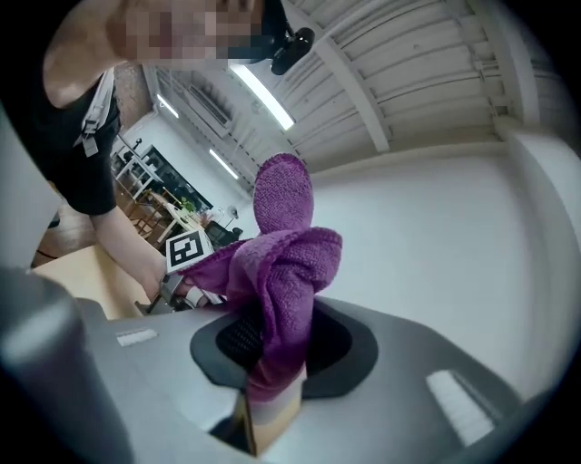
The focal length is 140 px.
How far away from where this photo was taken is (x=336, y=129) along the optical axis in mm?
1633

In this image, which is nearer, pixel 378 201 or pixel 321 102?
pixel 378 201

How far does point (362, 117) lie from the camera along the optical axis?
1097 millimetres

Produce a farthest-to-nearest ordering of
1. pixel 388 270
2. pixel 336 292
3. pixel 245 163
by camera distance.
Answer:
pixel 245 163, pixel 336 292, pixel 388 270

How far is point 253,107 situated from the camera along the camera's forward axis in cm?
150.6

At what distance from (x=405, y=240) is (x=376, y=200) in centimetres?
49.4

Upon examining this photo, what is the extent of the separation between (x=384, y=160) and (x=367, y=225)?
850 mm

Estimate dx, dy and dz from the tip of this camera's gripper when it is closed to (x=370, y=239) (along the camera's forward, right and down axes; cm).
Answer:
(82.7, 61.4, 3.2)

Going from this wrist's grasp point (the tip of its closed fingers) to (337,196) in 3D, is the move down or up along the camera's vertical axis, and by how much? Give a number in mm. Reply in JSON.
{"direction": "up", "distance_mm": 432}

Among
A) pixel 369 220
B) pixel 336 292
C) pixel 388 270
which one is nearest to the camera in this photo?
pixel 388 270

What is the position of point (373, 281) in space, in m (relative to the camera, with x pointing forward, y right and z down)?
(0.735, 0.516, 0.326)

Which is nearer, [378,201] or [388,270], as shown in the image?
[388,270]

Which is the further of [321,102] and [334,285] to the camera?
[321,102]

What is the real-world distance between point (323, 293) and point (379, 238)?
565 mm

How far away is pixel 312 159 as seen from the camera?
2.39 m

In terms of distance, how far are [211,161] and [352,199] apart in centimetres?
444.6

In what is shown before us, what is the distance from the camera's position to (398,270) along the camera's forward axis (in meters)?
0.67

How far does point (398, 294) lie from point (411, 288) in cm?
7.5

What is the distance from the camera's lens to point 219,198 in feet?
13.52

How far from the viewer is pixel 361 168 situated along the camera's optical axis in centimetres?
150.5

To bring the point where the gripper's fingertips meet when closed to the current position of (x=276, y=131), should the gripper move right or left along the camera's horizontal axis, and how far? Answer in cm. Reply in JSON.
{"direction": "left", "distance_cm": 22.3}

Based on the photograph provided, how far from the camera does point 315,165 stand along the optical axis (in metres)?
2.47

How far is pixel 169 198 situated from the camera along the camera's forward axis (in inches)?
74.67

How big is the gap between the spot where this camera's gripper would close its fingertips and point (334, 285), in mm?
937

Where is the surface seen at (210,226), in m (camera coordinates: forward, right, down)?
(1.191, -0.740, -0.020)

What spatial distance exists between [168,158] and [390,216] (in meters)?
5.45

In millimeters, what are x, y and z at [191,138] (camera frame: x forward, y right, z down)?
(3385, -3131, -2889)
